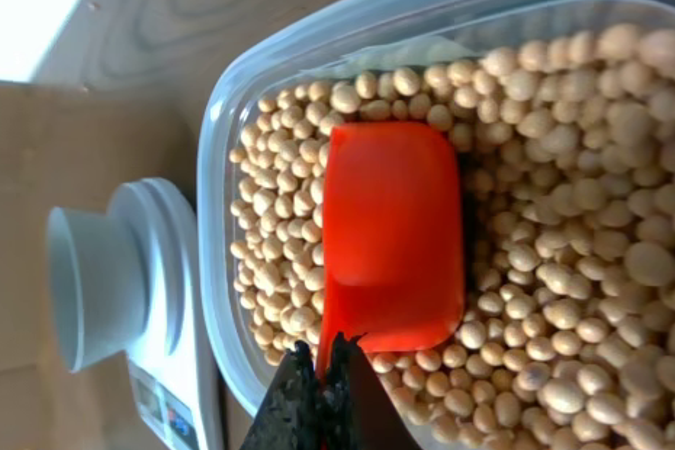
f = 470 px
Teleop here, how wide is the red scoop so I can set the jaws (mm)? My estimate is 32 mm.
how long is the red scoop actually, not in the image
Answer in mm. That's around 55 mm.
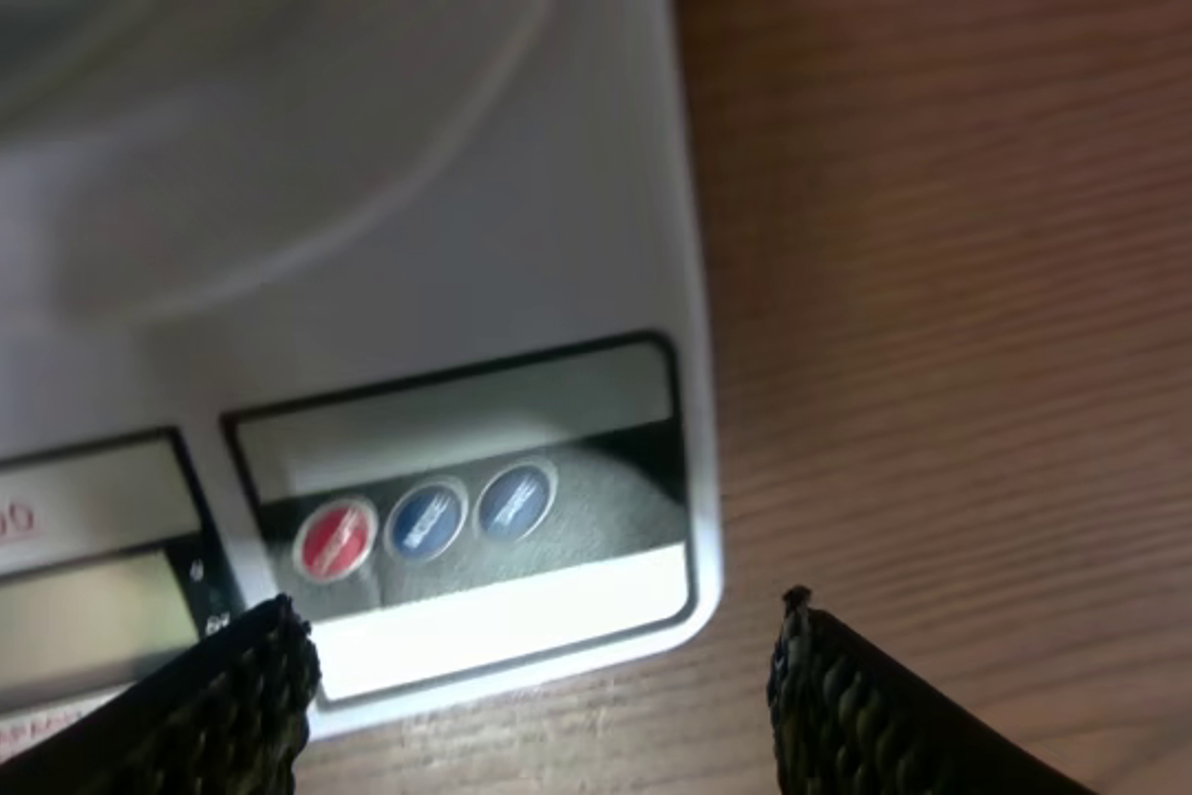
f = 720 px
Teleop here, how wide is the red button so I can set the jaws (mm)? My estimate is 12 mm.
